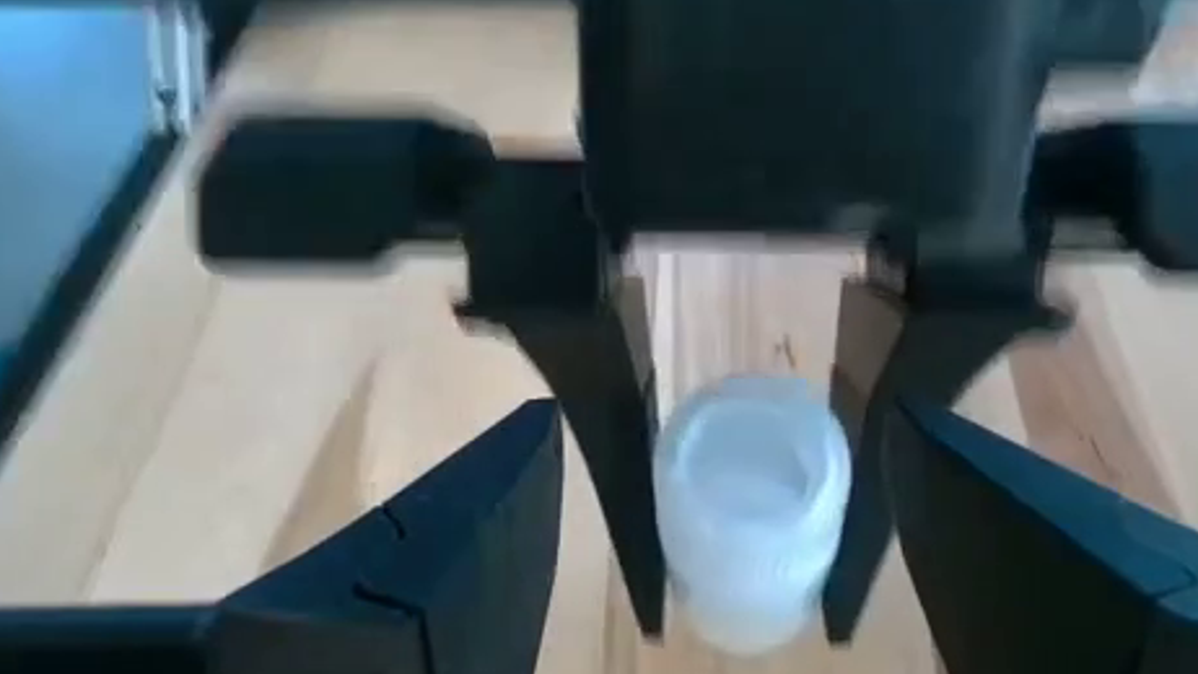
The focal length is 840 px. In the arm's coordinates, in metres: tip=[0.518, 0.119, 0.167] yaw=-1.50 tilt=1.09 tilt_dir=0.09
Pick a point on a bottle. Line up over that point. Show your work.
Bottle: pixel (750, 506)
Where the gripper would land: (730, 532)
Offset right in the image: about 0.004 m
Offset up in the image: about 0.004 m
Image right, in the arm's axes = (cos(yaw), sin(yaw)) = (cos(-1.50), sin(-1.50)) = (0.071, -0.997)
Image up, in the arm's axes = (-sin(yaw), cos(yaw)) = (0.997, 0.071)
Move = offset right * image right + offset up * image up = 0.004 * (0.071, -0.997) + 0.004 * (0.997, 0.071) = (0.004, -0.004) m
New position = tip + move = (0.518, 0.119) + (0.004, -0.004) = (0.522, 0.115) m
Length of the move = sqrt(0.004^2 + (-0.004)^2) = 0.006 m
Lined up already (within 0.02 m)? 0.006 < 0.02, so yes
